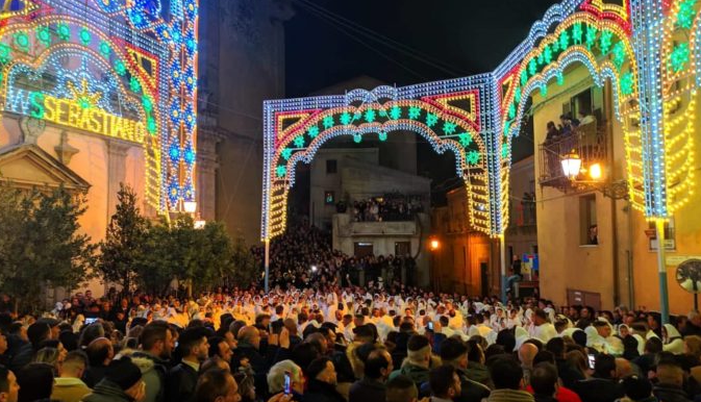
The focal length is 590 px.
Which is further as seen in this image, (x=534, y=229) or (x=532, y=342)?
(x=534, y=229)

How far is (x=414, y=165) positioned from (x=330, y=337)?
35398mm

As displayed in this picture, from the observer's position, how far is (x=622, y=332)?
390 inches

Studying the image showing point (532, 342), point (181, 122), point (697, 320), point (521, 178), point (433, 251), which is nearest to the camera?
point (532, 342)

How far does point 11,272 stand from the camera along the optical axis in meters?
12.3

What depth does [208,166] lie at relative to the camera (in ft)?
104

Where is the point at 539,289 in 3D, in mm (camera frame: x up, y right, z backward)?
(-3528, 7557, -23622)

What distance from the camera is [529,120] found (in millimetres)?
26204

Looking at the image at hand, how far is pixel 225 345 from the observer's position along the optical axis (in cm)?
583

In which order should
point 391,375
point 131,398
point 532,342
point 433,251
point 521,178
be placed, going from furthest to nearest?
point 433,251
point 521,178
point 532,342
point 391,375
point 131,398

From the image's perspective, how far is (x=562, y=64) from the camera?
1452 cm

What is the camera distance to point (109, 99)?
2180cm

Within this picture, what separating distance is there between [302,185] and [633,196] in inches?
1334

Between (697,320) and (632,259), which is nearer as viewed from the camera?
(697,320)

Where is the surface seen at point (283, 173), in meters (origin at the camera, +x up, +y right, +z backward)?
(1.04, -2.51, -22.07)

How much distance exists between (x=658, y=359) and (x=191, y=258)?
52.3 feet

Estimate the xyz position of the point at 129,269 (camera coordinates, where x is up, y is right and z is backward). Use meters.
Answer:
(-2.19, -7.10, -18.82)

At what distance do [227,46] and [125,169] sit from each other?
14386 millimetres

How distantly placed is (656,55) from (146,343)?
31.9ft

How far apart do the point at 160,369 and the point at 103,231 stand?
713 inches

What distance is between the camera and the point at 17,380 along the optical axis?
452cm

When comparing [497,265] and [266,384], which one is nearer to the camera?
[266,384]

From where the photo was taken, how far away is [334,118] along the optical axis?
2515cm
